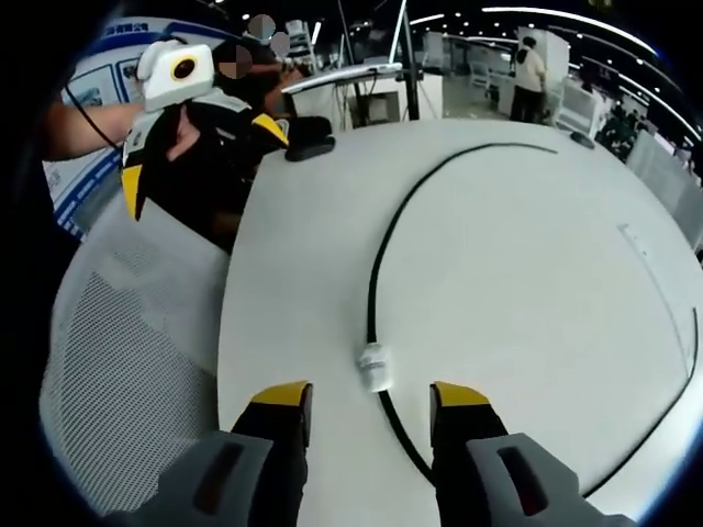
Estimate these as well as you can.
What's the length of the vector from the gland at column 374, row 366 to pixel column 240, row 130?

That's roughly 247 mm.

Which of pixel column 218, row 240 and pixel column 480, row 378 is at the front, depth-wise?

Looks like pixel column 480, row 378.

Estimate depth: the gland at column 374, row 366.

It's 142 mm away.

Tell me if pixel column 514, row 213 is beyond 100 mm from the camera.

yes

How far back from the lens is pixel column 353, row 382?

Roughly 151 mm from the viewpoint.

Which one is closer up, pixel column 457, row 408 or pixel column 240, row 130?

That's pixel column 457, row 408.

